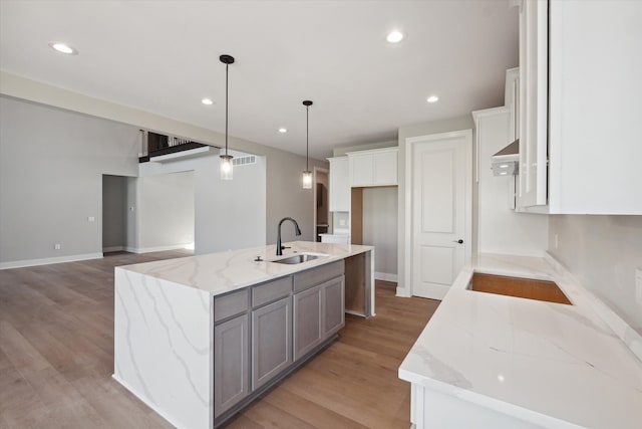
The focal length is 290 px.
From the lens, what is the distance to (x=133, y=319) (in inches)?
79.0

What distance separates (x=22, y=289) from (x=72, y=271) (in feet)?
4.67

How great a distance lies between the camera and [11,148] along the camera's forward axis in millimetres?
6340

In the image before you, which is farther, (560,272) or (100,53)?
(100,53)

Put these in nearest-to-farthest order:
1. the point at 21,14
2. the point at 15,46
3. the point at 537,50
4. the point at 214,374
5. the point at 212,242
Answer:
1. the point at 537,50
2. the point at 214,374
3. the point at 21,14
4. the point at 15,46
5. the point at 212,242

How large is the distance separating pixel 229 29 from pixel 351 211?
3.65 m

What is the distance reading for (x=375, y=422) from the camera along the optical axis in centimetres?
181

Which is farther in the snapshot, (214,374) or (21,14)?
(21,14)

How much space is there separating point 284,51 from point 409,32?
1.01 metres

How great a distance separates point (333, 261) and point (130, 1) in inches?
98.2

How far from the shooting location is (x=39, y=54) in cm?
242

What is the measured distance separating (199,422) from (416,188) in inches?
149

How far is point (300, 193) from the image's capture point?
6.71m

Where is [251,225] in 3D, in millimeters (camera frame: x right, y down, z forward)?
(-1520, 241, 6219)

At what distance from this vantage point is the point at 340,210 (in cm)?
550

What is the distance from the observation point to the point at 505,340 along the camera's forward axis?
3.40 ft

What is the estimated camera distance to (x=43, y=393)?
2.10m

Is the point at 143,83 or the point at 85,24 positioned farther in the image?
the point at 143,83

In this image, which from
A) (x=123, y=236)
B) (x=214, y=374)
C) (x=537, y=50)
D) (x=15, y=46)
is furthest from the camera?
(x=123, y=236)

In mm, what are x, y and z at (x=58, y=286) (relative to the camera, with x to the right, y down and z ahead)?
(-4499, 1239, 4891)

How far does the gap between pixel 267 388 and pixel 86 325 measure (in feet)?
8.48

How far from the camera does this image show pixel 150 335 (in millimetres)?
1896

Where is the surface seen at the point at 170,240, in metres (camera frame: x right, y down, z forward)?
(-5.09, 0.88, 9.62)
